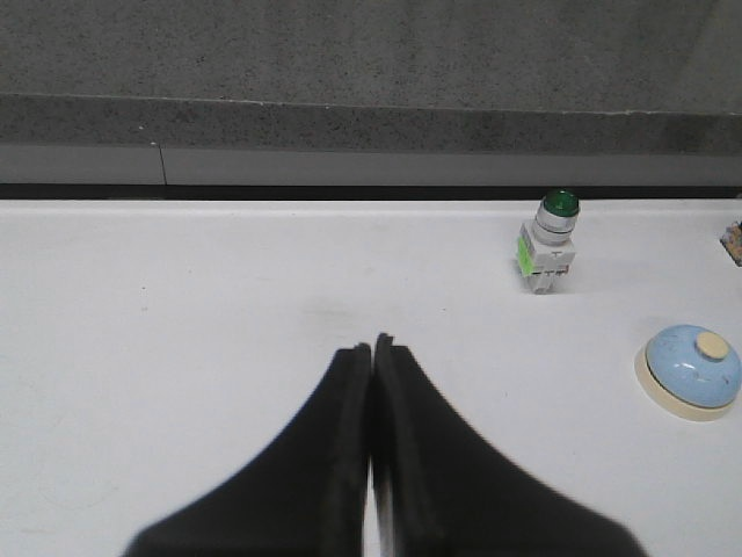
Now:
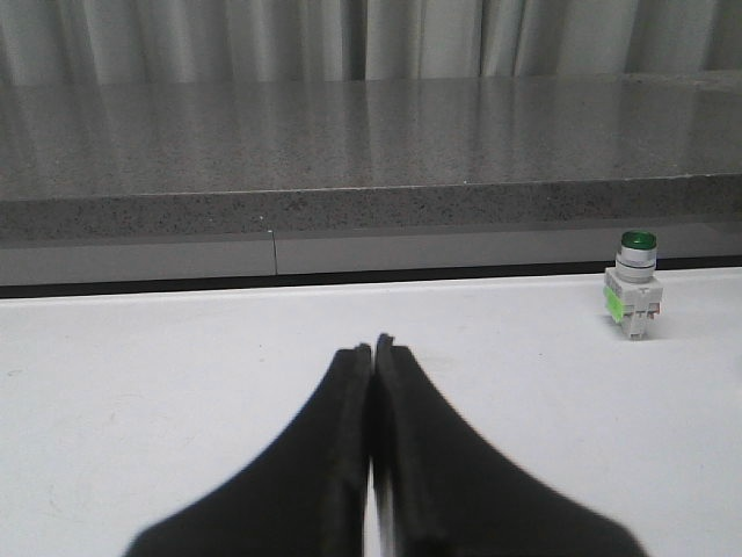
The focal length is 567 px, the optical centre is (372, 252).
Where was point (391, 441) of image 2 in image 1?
on the gripper
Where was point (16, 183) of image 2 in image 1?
out of view
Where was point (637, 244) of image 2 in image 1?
[558, 210]
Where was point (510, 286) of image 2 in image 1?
[426, 213]
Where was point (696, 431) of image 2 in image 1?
[577, 410]
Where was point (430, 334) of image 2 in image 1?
[335, 278]
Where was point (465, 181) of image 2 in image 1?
[388, 100]
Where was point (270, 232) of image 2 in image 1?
[154, 144]
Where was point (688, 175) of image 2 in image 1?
[628, 112]
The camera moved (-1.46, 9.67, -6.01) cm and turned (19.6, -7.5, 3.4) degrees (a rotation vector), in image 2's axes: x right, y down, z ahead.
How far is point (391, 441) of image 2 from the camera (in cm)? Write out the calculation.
Match in image 1: it moves with the camera, so can't triangulate
Estimated depth ≈ 9.0 cm
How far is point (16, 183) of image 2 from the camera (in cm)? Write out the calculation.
Match in image 1: out of view, so can't triangulate
Estimated depth ≈ 52.2 cm
